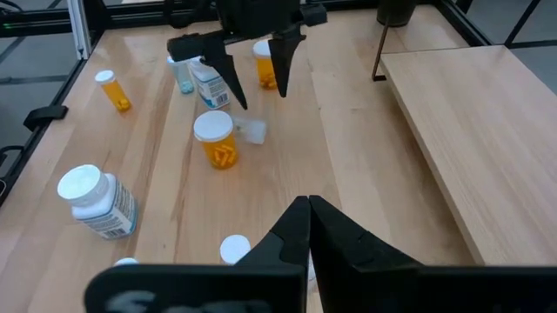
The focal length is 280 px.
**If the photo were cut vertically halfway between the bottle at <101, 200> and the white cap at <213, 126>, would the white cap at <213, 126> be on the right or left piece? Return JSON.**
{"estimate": "right"}

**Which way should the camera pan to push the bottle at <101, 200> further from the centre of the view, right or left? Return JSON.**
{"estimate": "right"}

